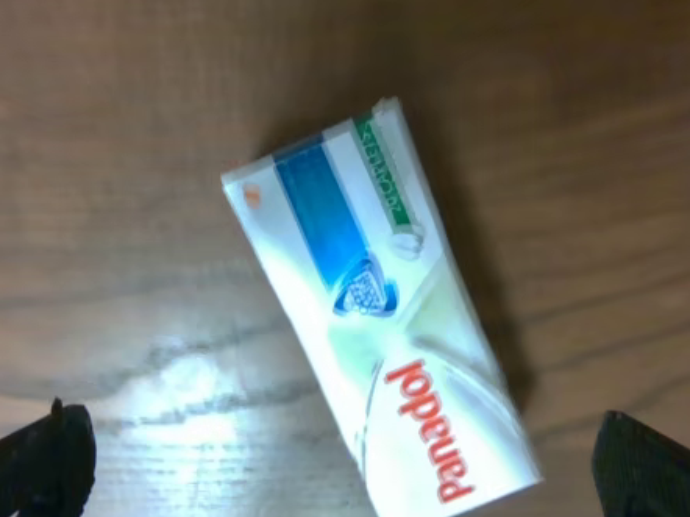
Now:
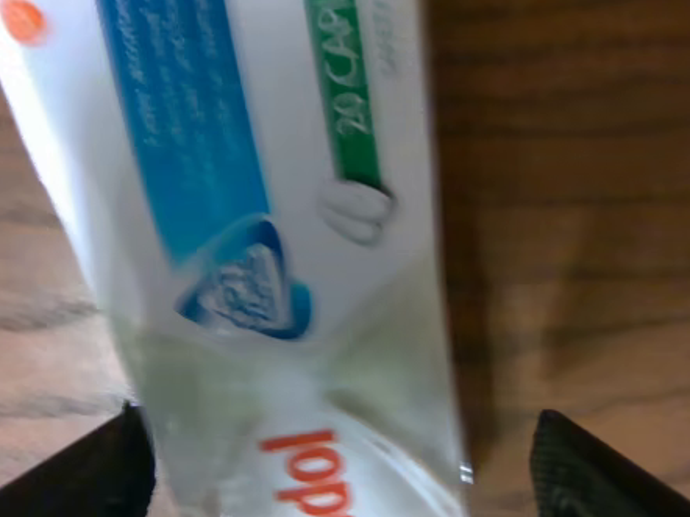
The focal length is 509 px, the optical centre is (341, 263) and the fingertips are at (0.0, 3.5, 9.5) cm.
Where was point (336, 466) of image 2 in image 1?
[427, 382]
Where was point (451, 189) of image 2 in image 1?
[464, 235]
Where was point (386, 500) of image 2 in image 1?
[459, 401]
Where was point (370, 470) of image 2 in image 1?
[446, 382]
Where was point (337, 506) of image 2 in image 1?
[434, 410]
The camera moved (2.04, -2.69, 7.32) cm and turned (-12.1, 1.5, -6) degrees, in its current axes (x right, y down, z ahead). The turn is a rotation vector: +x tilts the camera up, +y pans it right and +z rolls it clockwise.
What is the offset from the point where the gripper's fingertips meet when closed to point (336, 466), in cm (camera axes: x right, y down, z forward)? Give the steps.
In image 1: (427, 382)
Lens distortion: small
Corrected for the turn = (427, 382) rotated by (12.1, -1.5, 6) degrees = (404, 280)
Shift in y = 280 - 466 = -186 px
Pixels from centre = 280 - 263 = 17 px
Depth = (focal length · move down - pixels from centre · move ahead) / shift = (509 · (-2.69) - 17 · 7.32) / (-186) = (-1369.21 - 124.44) / (-186) = -1493.65 / (-186) = 8.0 cm
Right of the camera = (x - centre x) · depth / focal length = (336 - 341) · 8.0 / 509 = -0.1 cm
Down from the camera = (y - centre y) · depth / focal length = (466 - 263) · 8.0 / 509 = 3.2 cm
From the fingertips = (right, down, depth) - fingertips = (-0.1, 3.2, 8.0) - (0.0, 3.5, 9.5) = (-0.1, -0.3, -1.5) cm
If I closed now, would that point be between the fingertips? yes
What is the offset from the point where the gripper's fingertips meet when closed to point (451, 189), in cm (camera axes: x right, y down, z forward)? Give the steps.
In image 1: (464, 235)
Lens distortion: small
Corrected for the turn = (464, 235) rotated by (12.1, -1.5, 6) degrees = (462, 138)
Shift in y = 138 - 189 = -51 px
Pixels from centre = 138 - 263 = -125 px
Depth = (focal length · move down - pixels from centre · move ahead) / shift = (509 · (-2.69) - (-125) · 7.32) / (-51) = (-1369.21 - (-915)) / (-51) = -454.21 / (-51) = 8.9 cm
Right of the camera = (x - centre x) · depth / focal length = (451 - 341) · 8.9 / 509 = 1.9 cm
Down from the camera = (y - centre y) · depth / focal length = (189 - 263) · 8.9 / 509 = -1.3 cm
From the fingertips = (right, down, depth) - fingertips = (1.9, -1.3, 8.9) - (0.0, 3.5, 9.5) = (1.9, -4.8, -0.6) cm
If I closed now, would that point be between the fingertips? no
